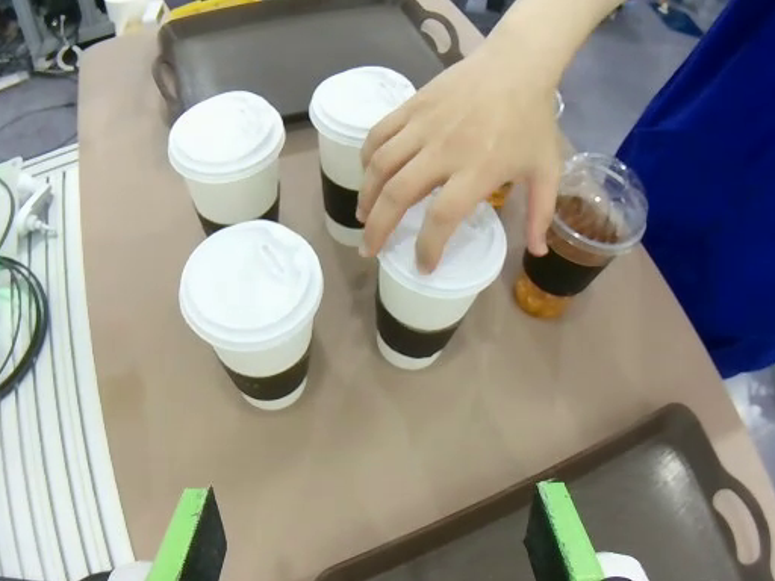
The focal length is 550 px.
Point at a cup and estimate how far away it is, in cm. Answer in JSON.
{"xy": [250, 292], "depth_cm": 31.8}
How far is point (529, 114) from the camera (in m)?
0.303
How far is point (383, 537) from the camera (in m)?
0.421
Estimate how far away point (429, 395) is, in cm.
47.8
